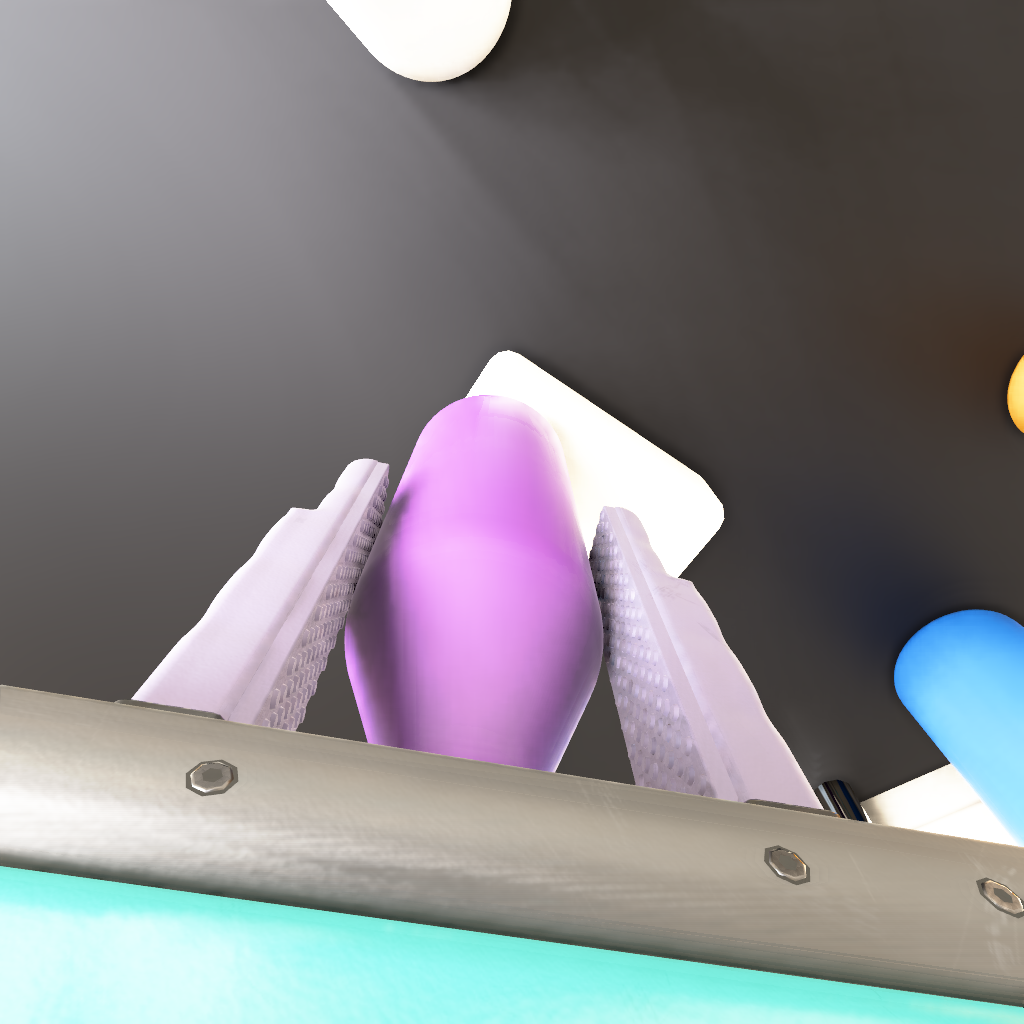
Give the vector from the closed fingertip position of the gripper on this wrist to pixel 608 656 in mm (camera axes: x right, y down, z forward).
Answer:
(29, 32, -42)

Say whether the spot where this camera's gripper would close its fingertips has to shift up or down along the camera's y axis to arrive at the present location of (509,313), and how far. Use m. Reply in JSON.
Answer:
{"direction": "up", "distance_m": 0.097}

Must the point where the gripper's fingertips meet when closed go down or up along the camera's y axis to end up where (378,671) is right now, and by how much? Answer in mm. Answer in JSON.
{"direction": "down", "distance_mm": 29}

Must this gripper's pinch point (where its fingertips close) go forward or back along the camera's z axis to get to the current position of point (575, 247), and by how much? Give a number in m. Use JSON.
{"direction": "forward", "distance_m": 0.113}

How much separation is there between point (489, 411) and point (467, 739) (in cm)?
15.5

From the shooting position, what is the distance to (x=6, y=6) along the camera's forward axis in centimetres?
28.7

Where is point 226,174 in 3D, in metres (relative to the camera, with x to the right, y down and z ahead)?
(-0.127, -0.150, 0.310)

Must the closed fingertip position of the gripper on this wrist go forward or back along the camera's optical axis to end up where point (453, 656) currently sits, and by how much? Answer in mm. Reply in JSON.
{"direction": "back", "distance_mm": 75}

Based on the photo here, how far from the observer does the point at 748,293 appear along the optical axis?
328mm

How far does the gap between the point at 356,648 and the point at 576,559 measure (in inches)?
2.20

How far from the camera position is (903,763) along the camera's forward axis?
0.43 m

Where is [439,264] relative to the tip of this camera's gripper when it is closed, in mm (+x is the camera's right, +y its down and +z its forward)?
(-27, -118, 116)

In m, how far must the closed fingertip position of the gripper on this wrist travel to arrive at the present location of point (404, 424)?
0.16

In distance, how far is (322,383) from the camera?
346 mm

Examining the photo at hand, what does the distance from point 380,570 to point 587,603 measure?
0.158ft

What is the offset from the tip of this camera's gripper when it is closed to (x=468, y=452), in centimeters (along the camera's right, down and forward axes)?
(-0.7, -2.1, 0.3)

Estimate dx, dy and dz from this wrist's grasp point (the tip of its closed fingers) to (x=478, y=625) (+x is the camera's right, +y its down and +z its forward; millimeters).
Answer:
(0, 20, -70)

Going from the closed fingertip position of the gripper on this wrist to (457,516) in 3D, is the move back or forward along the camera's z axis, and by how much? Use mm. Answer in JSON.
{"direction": "back", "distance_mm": 43}

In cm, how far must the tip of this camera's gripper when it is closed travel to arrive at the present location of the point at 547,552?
5.1

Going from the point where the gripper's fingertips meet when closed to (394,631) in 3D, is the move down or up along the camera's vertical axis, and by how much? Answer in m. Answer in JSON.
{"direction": "down", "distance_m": 0.022}
